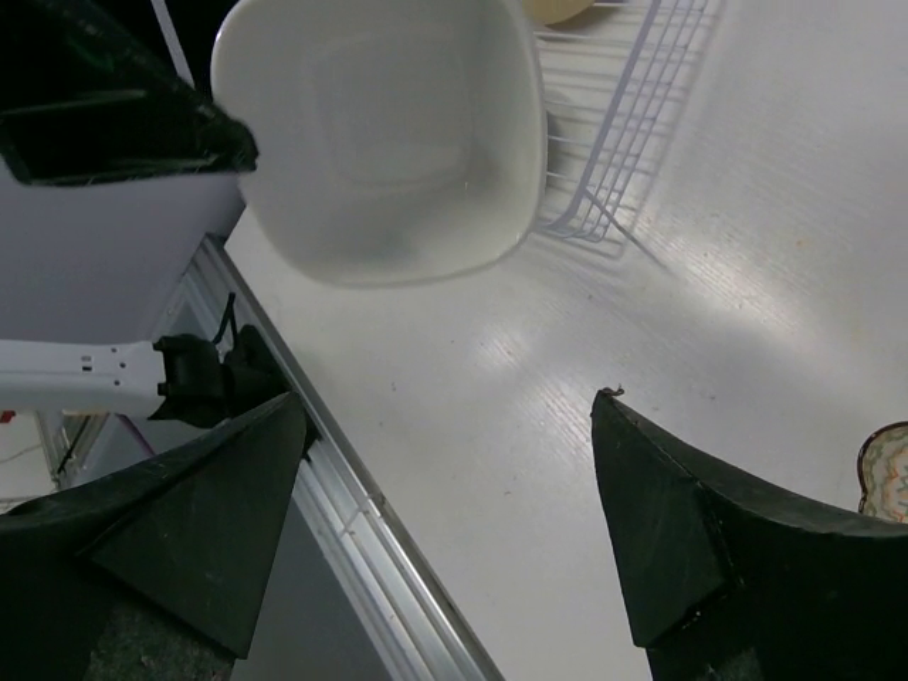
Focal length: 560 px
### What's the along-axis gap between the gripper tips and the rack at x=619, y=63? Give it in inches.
16.0 in.

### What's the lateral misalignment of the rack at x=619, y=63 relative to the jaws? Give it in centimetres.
13.4 cm to the right.

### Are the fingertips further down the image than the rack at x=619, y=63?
Yes.

